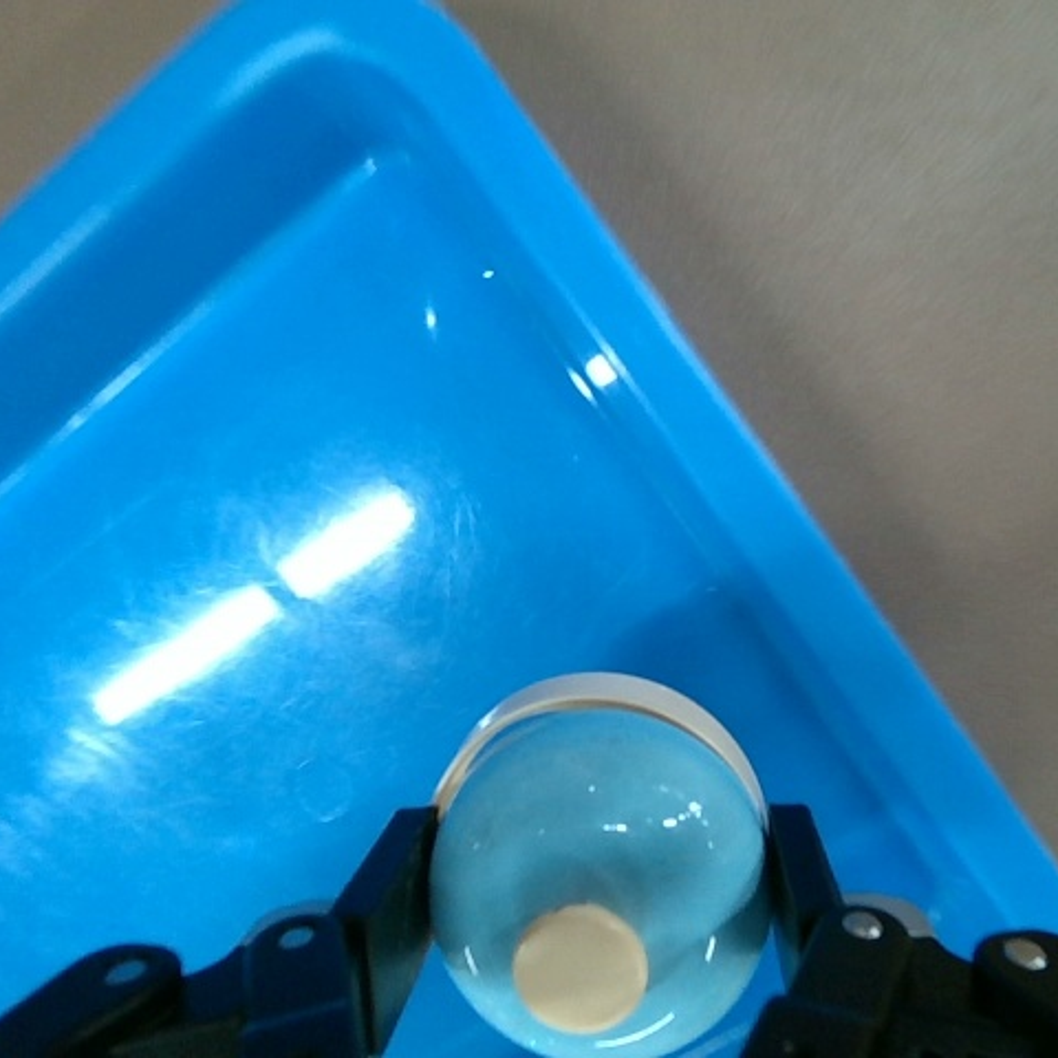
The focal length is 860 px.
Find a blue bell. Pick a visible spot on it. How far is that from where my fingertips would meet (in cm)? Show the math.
Where the fingertips would meet: at (601, 843), depth ~ 16.4 cm
Blue bell: at (591, 862), depth ~ 12.6 cm
Forward = object depth - fingertip depth = 12.6 - 16.4 = -3.8 cm
Right of the fingertips ~ 0.1 cm
Down from the fingertips ~ -1.1 cm
Distance = sqrt(forward**2 + right**2 + down**2) = sqrt((-3.8)**2 + 0.1**2 + (-1.1)**2) = 4.0 cm
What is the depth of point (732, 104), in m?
0.18
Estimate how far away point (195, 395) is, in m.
0.20
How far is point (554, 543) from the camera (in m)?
0.19
